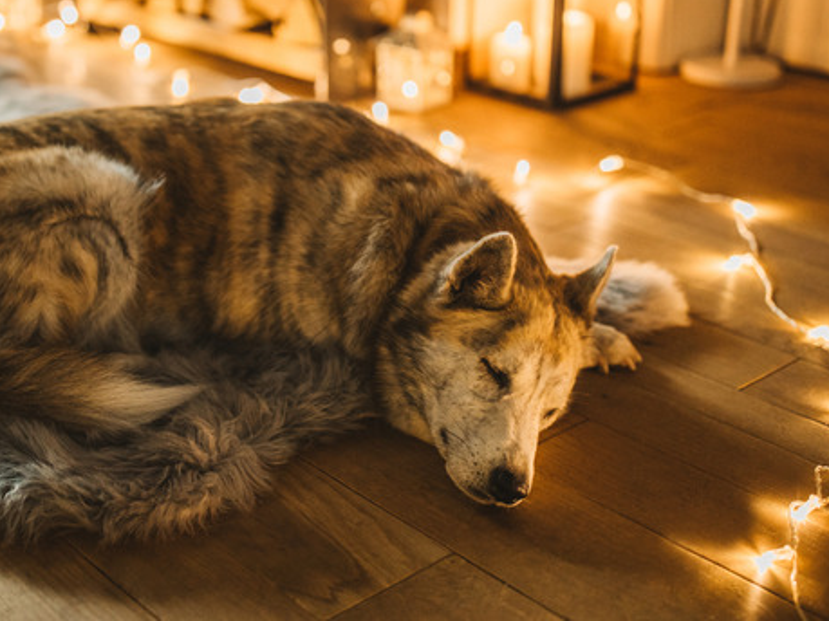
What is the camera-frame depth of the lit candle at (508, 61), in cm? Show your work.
Edges: (511, 21), (511, 92)
Physical size across the view ≈ 23.4 cm
Size in pixels = 92 - 21 = 71 px
Focal length ≈ 1170 px
Depth = focal length × physical size / size in pixels = 1170 × 23.4 / 71 = 385.6 cm
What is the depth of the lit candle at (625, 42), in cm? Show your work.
Edges: (628, 0), (621, 75)
Physical size across the view ≈ 25.3 cm
Size in pixels = √((628 - 621)² + (75 - 0)²) = 75 px
Depth = focal length × physical size / size in pixels = 1170 × 25.3 / 75 = 394.7 cm
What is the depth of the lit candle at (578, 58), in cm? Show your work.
Edges: (579, 9), (577, 96)
Physical size across the view ≈ 27.9 cm
Size in pixels = √((579 - 577)² + (96 - 9)²) = 87 px
Depth = focal length × physical size / size in pixels = 1170 × 27.9 / 87 = 375.2 cm
